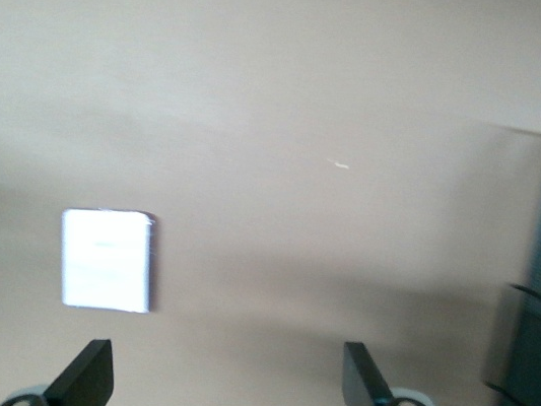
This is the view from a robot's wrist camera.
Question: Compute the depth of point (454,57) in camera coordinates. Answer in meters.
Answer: 0.329 m

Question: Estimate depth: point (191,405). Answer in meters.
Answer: 0.343 m

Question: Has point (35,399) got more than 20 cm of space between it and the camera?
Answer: No

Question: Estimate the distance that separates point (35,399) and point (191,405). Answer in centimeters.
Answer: 26.9 cm

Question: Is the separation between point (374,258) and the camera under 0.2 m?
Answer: No

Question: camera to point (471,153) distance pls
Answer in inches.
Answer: 13.1 in

